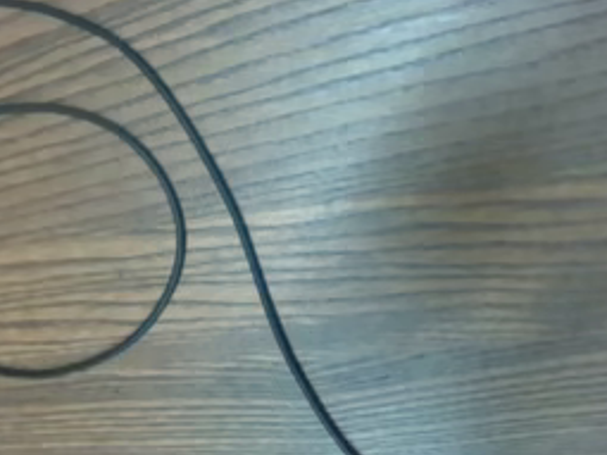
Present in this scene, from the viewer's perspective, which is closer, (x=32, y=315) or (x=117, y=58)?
(x=117, y=58)

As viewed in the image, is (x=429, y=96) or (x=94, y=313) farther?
(x=94, y=313)

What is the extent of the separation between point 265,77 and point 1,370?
0.20 metres

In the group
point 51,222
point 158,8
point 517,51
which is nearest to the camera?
point 517,51

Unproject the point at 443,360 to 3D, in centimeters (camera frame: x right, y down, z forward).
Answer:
(6.3, 6.1, 35.1)

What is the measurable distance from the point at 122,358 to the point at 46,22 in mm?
164

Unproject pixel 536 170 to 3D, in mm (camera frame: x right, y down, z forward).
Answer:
(97, -24, 330)

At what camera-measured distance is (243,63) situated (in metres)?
0.34

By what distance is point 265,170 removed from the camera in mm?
349

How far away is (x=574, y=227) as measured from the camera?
0.33 metres

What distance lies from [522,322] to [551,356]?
0.02 meters

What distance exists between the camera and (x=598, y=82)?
1.049ft

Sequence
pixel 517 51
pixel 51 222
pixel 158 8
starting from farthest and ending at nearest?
pixel 51 222, pixel 158 8, pixel 517 51

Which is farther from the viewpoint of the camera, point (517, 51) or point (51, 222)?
point (51, 222)

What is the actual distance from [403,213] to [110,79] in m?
0.15

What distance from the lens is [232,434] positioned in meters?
0.38

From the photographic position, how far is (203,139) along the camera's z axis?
13.81 inches

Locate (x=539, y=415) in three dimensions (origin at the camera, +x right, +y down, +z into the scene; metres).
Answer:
(0.105, 0.085, 0.349)

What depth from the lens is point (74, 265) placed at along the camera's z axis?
0.37 metres

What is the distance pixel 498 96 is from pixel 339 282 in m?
0.10

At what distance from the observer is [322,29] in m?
0.33

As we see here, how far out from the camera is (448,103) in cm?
33.1

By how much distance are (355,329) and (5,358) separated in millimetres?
182
